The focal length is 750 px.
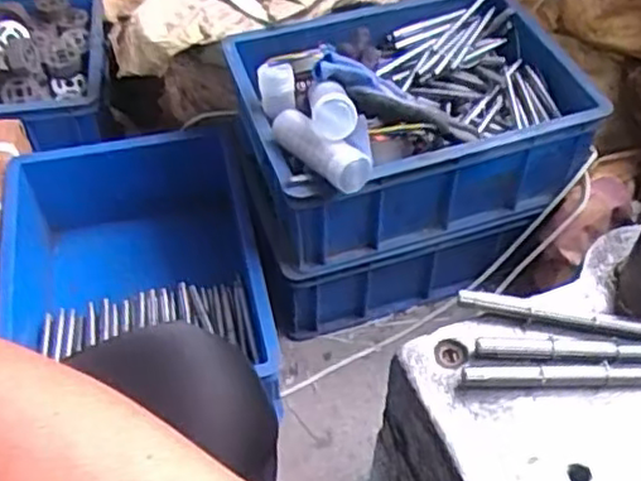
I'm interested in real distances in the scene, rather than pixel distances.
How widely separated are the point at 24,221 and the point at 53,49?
30.6 centimetres

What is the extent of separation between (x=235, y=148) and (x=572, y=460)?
70.0cm

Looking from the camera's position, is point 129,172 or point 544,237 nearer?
point 544,237

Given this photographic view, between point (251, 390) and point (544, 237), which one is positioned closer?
point (251, 390)

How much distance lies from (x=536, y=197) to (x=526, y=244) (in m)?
0.06

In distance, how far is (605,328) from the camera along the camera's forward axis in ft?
1.55

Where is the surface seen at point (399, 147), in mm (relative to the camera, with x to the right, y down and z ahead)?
(89, -105, 837)

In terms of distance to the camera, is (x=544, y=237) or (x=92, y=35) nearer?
(x=544, y=237)

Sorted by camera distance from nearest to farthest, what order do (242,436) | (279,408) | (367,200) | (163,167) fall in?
(242,436), (367,200), (279,408), (163,167)

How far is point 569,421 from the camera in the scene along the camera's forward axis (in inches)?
17.36

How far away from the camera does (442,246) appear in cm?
95.3

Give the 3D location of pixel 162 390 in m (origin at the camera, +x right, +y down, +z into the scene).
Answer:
(-0.088, 0.084, 0.422)

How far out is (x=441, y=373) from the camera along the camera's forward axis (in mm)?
464

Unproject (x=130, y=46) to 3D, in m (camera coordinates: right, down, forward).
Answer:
(-0.248, -0.255, 0.991)

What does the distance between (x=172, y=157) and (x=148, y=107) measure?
0.22 meters

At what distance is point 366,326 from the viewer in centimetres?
102.1

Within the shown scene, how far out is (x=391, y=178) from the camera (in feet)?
2.67

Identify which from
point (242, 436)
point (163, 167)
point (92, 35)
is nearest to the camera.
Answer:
point (242, 436)

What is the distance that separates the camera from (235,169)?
1.04 metres

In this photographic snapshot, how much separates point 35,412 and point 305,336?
67.4 centimetres

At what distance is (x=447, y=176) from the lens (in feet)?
2.79

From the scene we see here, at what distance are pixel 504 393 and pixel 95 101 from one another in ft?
2.80

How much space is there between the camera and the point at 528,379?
17.71 inches
